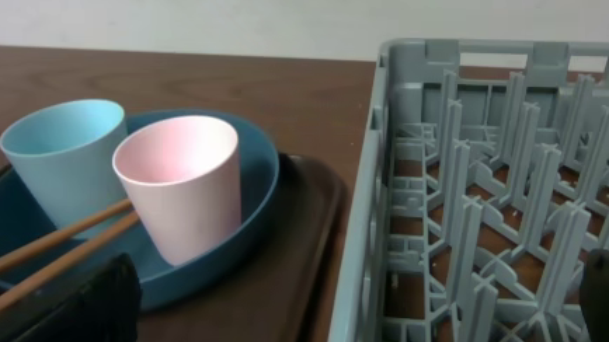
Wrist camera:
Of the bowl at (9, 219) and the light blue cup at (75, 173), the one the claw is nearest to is the light blue cup.
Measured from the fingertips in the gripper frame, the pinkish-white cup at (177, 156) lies 119 millimeters left, 78 millimeters down and 202 millimeters forward.
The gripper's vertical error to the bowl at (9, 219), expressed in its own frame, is 115 millimeters down.
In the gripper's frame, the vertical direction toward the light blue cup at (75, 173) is down.
